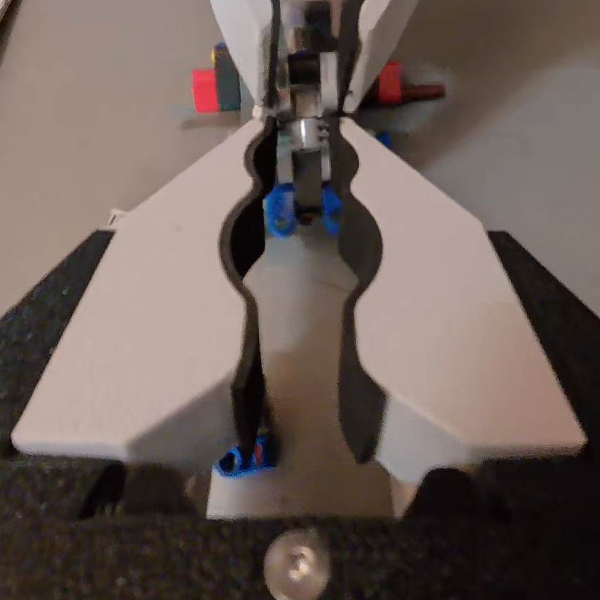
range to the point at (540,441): 69mm
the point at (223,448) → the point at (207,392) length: 10mm
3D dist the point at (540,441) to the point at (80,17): 248mm
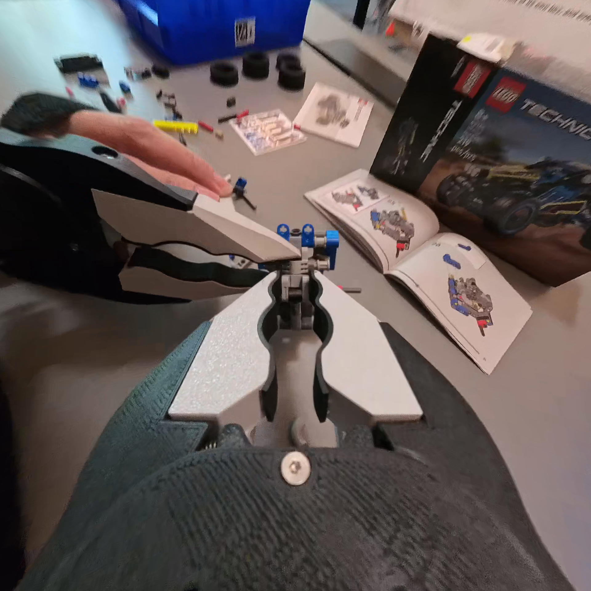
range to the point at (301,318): 170mm
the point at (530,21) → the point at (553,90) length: 154mm
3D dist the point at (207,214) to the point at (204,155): 249mm
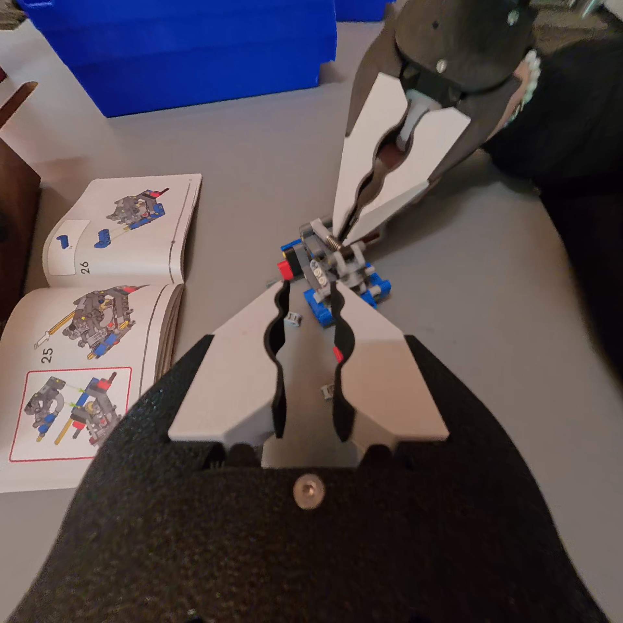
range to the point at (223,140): 295mm
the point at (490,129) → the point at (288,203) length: 161mm
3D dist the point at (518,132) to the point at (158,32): 353mm
